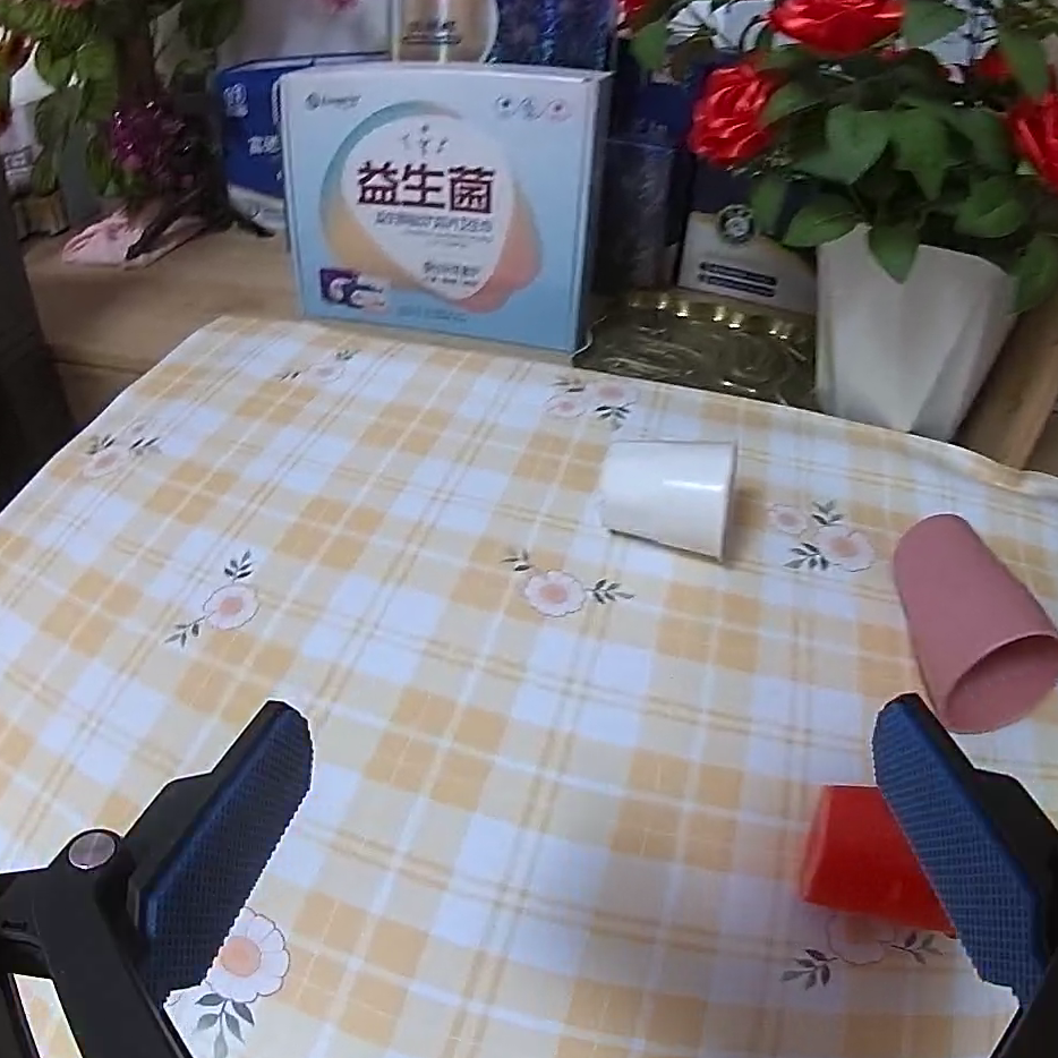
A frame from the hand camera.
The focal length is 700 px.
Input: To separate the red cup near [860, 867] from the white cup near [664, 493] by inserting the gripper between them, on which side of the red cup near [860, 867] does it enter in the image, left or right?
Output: left
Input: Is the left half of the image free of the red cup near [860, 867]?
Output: yes
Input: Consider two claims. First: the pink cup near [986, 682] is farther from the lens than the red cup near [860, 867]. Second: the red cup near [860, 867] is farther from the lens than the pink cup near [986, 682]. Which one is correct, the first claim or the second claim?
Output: the first claim
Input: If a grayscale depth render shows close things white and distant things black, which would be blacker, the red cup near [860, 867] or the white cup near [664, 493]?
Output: the white cup
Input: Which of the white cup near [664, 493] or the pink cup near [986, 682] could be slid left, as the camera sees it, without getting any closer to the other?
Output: the white cup
